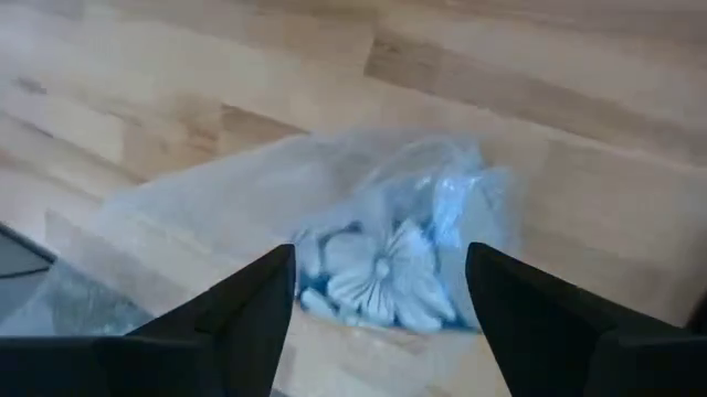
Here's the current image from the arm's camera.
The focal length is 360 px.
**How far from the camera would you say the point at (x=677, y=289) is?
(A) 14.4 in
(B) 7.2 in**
B

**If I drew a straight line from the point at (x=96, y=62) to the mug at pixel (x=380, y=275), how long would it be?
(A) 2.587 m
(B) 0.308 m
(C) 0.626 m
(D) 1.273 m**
B

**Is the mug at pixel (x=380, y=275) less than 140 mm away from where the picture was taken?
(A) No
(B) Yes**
A

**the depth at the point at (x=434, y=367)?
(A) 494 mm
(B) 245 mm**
B

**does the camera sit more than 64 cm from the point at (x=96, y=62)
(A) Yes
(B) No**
B

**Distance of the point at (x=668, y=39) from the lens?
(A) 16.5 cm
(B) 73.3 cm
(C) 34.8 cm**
A

